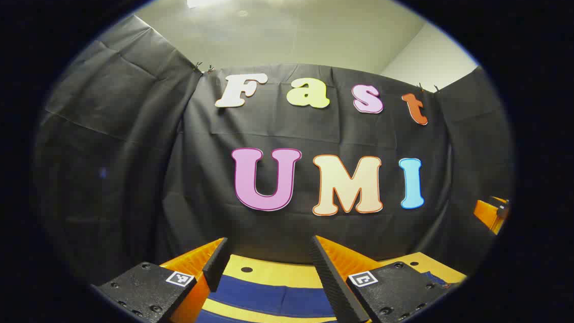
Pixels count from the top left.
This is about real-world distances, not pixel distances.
The distance separating the spot at 161,228 and the spot at 266,158 is roughly 783 mm.
Seen from the camera, the spot at 161,228 lies at a depth of 660 mm.
Seen from the camera, the spot at 266,231 lies at a depth of 696 mm.
From where the picture was taken, the spot at 210,109 is about 821 mm away.
